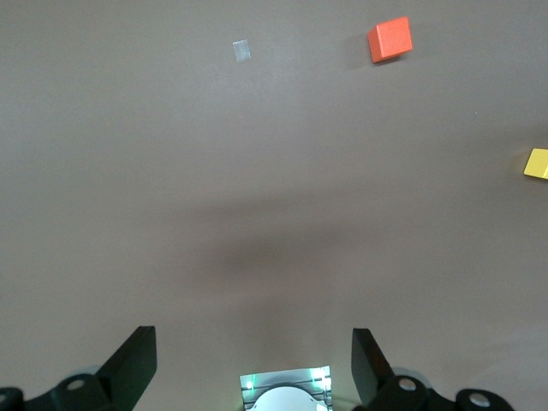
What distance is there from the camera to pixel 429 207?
2.071ft

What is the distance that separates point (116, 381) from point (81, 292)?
0.639 metres

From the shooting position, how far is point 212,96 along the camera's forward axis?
56.7 cm

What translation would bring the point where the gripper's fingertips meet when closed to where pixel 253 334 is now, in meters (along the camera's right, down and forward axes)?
(-0.039, 0.198, 0.524)

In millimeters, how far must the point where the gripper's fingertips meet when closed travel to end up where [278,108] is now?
476

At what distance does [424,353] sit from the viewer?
2.343 ft

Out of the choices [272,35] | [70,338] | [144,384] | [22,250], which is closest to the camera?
[144,384]

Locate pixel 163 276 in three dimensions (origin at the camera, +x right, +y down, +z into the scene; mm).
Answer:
(-222, 131, 648)

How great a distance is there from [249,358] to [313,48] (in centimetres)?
61.8

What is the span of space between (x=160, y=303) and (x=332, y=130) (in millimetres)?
473

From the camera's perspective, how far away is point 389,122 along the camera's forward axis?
1.932 ft

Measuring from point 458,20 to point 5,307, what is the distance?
0.991m

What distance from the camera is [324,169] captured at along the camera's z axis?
60.6 cm

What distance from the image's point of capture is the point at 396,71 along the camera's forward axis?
568 millimetres

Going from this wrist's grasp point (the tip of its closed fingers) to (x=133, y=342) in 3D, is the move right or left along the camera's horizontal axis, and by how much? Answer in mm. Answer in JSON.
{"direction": "left", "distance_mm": 47}

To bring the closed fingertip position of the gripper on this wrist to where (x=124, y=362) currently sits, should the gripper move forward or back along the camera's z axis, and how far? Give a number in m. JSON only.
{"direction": "back", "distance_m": 0.046}

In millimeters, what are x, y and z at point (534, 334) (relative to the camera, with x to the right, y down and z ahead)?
(558, 271, 712)

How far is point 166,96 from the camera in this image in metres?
0.565

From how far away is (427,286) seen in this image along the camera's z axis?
673mm

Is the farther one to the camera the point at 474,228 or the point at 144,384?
the point at 474,228

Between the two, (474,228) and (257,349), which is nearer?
(474,228)

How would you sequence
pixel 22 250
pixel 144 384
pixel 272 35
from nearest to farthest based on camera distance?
pixel 144 384
pixel 272 35
pixel 22 250

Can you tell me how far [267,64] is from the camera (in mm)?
558

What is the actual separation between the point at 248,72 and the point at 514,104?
475 millimetres

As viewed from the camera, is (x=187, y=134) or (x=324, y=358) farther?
(x=324, y=358)

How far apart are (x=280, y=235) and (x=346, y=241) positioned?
0.128 metres

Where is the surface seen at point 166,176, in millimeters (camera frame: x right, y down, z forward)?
(-199, -59, 599)
